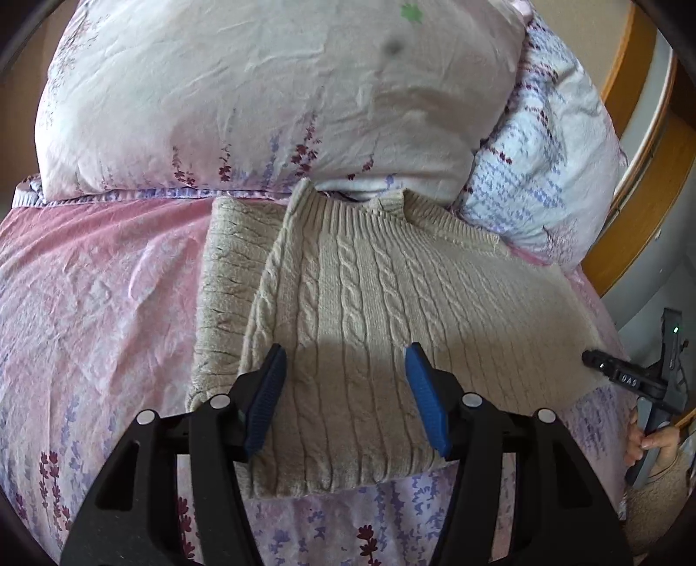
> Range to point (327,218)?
Its depth is about 0.208 m.
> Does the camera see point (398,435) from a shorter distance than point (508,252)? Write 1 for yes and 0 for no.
1
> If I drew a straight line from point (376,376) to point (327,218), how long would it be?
Just about 0.130 m.
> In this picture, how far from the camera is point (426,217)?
The depth is 0.283 m.
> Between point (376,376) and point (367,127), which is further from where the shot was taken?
Probably point (367,127).
